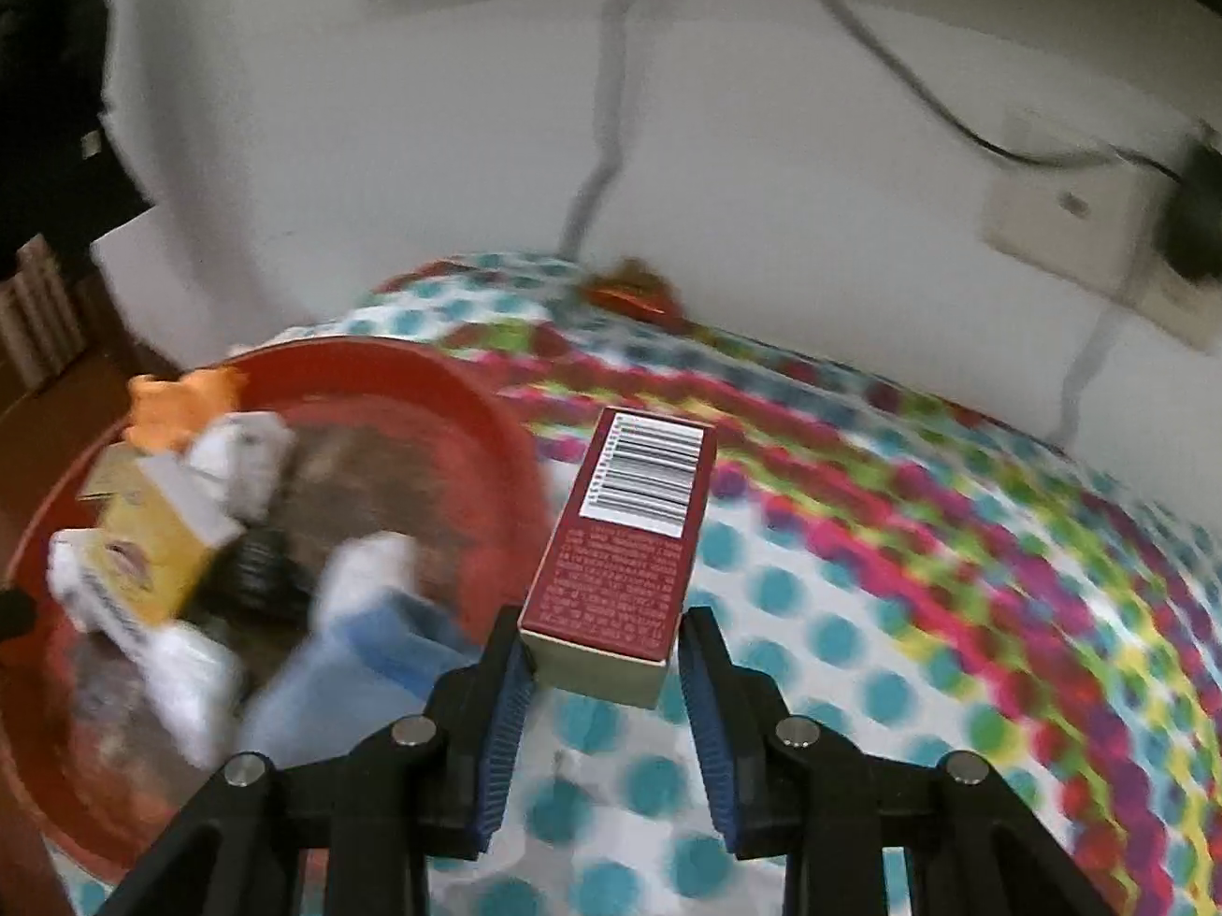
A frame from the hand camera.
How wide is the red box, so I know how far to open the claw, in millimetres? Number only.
28

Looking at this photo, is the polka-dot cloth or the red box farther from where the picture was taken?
polka-dot cloth

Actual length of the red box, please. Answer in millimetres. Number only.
63

